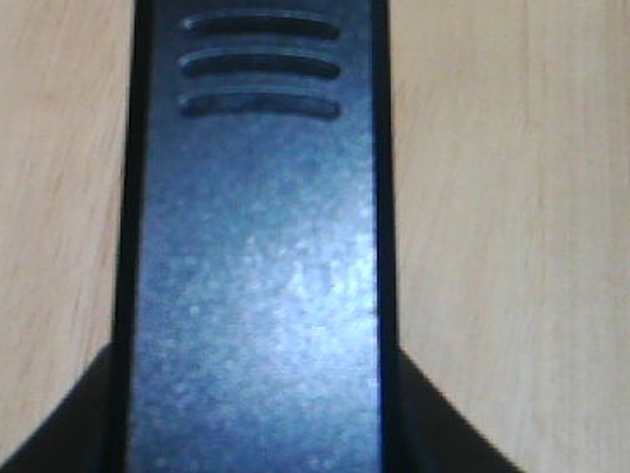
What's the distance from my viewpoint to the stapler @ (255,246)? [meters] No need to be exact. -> approx. 0.09 m
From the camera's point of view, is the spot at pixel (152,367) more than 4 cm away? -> yes
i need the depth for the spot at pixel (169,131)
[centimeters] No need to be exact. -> approx. 10 cm
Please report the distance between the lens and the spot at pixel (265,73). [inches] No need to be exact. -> approx. 4 in
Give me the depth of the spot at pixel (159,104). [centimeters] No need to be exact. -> approx. 10 cm
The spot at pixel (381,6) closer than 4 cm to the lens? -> no
